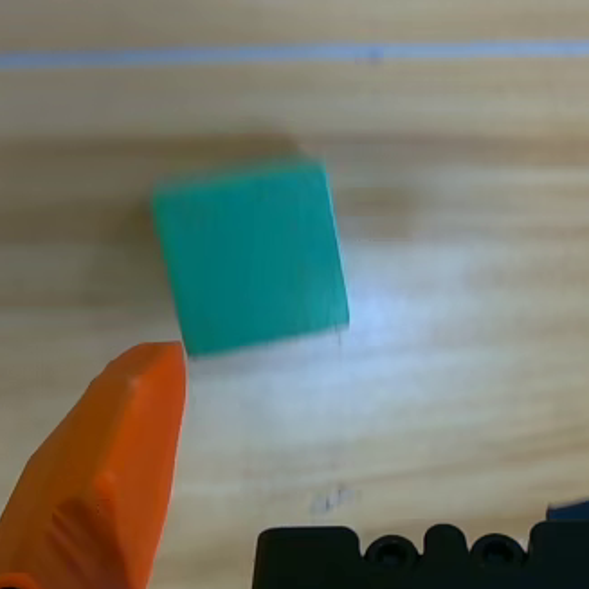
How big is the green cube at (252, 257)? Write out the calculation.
Real span: about 4.1 cm
Edge pixels: (235, 170), (270, 343)
Span in the image = sqrt((270 - 235)^2 + (343 - 170)^2) = 177 px
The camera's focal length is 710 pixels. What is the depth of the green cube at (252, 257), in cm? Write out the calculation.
Distance = focal length * real span / span in the image = 710 * 4.1 / 177 = 16.4 cm
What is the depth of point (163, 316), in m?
0.204
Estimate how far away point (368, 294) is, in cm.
21.5
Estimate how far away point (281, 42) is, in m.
0.189
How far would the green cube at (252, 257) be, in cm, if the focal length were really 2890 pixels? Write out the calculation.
Distance = focal length * real span / span in the image = 2890 * 4.1 / 177 = 66.9 cm
